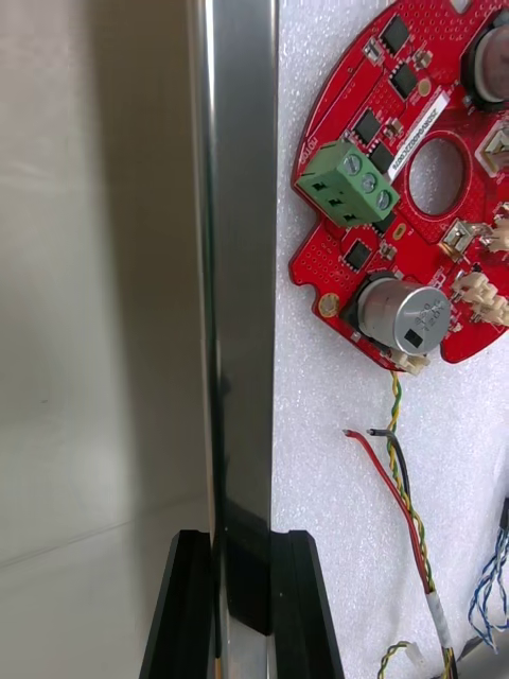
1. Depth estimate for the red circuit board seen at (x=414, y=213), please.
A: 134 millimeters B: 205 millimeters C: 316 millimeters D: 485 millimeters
A
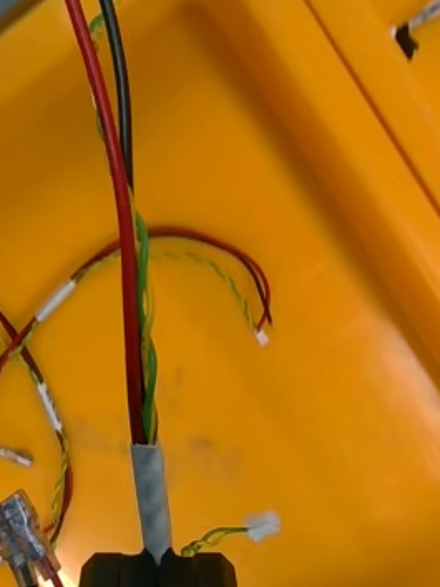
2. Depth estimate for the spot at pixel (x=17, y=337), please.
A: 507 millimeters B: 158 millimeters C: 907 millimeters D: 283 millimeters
D
